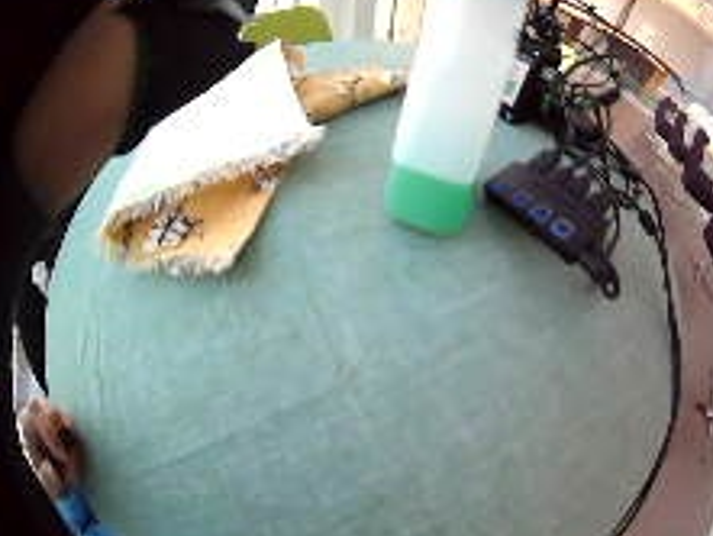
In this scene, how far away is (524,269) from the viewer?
0.156 m

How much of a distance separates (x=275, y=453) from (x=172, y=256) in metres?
0.149

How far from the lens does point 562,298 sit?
5.59 inches

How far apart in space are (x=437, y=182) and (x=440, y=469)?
0.158 meters

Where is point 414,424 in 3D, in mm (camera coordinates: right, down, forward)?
(28, 80, 117)

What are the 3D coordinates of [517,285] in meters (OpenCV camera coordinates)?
(0.104, 0.010, 0.150)

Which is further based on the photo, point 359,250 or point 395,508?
point 359,250

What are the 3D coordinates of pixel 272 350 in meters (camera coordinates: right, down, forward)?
(-0.049, 0.046, 0.143)

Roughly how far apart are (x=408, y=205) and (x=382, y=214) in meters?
0.027

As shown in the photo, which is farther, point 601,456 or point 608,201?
point 608,201

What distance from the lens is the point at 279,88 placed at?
22.4 cm

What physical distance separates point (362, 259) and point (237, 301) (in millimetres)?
86

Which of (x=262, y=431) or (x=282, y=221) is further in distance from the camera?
(x=282, y=221)

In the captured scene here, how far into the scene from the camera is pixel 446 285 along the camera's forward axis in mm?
155

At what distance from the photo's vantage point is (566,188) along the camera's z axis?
14.4 centimetres

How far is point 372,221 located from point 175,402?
0.589 ft

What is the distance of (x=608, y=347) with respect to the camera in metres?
0.120

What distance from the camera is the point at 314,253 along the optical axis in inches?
6.85

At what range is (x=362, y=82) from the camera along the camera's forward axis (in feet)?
0.835

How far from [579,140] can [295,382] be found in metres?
0.404

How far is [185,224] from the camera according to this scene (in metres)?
0.187
